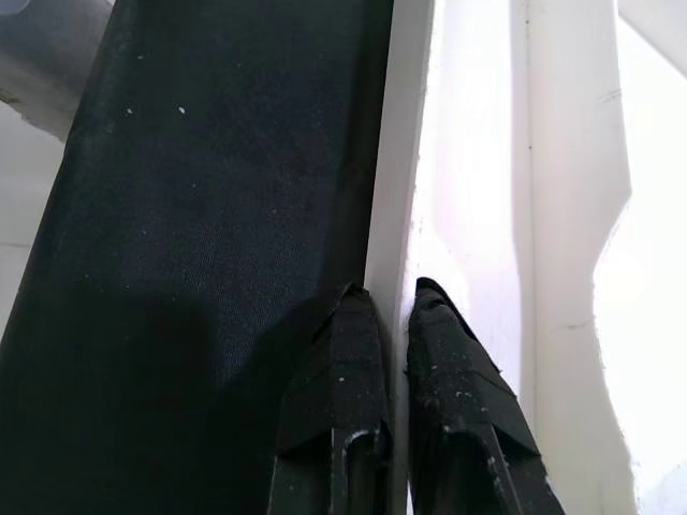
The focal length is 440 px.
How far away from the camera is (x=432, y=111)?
10.5 centimetres

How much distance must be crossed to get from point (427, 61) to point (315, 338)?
0.075 metres

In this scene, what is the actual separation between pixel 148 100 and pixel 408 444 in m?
0.109

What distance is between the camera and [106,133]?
11.4 cm

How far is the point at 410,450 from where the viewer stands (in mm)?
69

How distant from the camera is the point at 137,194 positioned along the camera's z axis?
11.1cm

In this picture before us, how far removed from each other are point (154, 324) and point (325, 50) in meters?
0.099

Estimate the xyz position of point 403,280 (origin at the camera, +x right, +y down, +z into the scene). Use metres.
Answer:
(0.011, 0.005, 0.081)

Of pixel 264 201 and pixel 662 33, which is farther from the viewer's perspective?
pixel 662 33

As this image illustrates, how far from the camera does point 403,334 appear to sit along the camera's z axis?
0.079 meters

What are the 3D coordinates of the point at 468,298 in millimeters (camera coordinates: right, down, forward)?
(39, 14, 134)

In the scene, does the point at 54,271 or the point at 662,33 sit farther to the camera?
the point at 662,33

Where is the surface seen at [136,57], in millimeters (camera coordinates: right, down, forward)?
(-58, -55, 122)

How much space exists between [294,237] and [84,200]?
53mm

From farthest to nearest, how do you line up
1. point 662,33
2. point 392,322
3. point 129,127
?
point 662,33 > point 129,127 > point 392,322

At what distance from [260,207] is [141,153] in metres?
0.034

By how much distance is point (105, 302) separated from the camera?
0.337 ft

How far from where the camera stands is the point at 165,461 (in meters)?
0.098

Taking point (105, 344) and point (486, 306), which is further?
point (486, 306)

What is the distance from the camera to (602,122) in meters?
0.156

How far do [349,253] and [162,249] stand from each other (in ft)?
0.164

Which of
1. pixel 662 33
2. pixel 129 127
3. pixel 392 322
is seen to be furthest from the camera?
pixel 662 33

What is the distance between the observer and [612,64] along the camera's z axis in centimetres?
15.9
